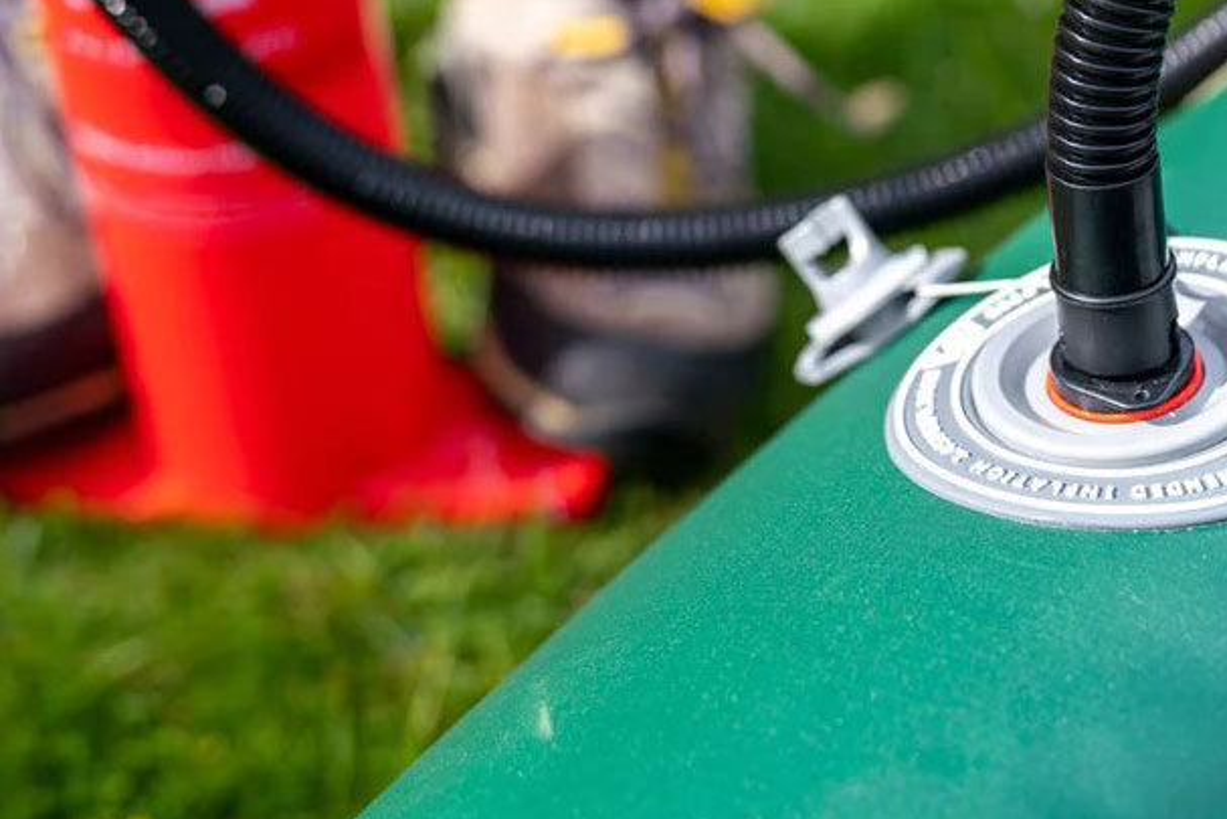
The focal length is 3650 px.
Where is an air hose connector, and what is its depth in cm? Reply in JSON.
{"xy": [1114, 298], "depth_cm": 79.3}
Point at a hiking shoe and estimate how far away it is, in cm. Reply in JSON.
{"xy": [607, 136], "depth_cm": 118.7}
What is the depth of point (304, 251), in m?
1.13
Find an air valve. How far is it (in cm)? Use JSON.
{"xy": [1151, 451], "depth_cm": 80.0}
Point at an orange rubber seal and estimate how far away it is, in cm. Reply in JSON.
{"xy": [1133, 415], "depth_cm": 80.7}
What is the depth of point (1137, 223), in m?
0.79
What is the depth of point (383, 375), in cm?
117.7
